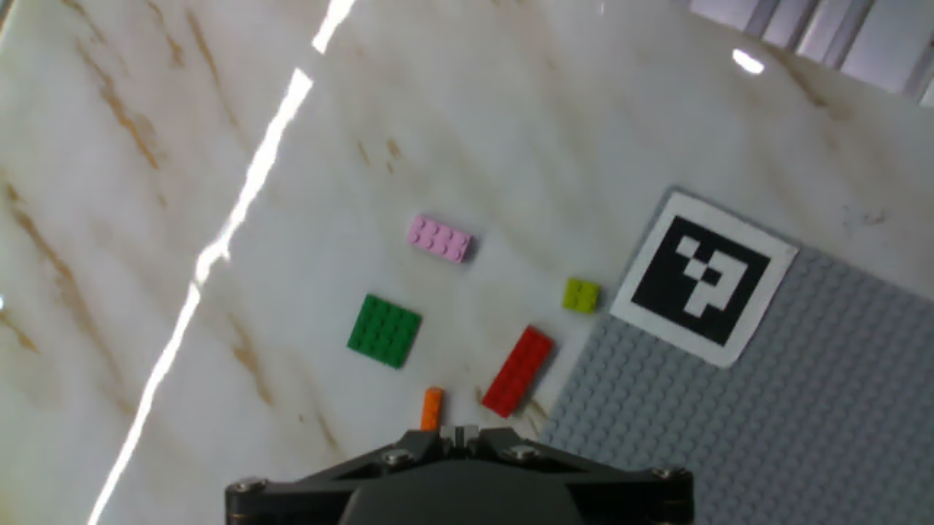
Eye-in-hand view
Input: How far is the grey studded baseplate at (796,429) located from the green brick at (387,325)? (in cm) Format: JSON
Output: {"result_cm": 21}
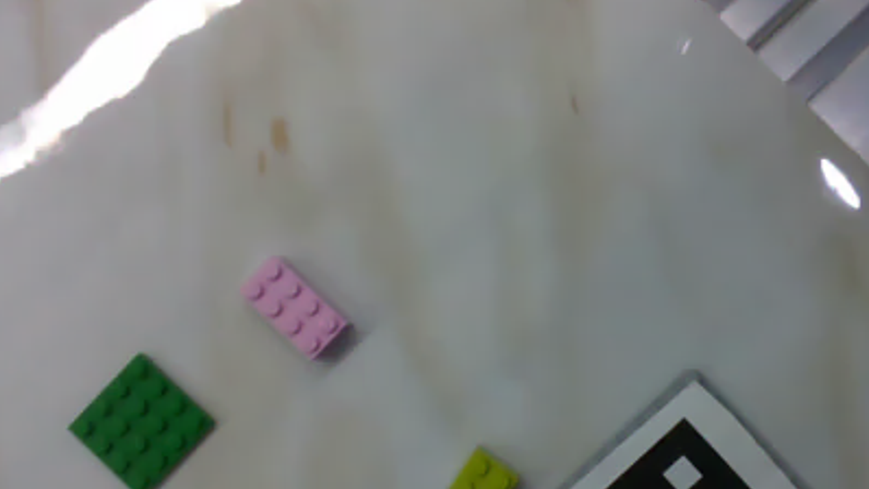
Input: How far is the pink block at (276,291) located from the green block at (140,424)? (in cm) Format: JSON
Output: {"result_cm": 6}
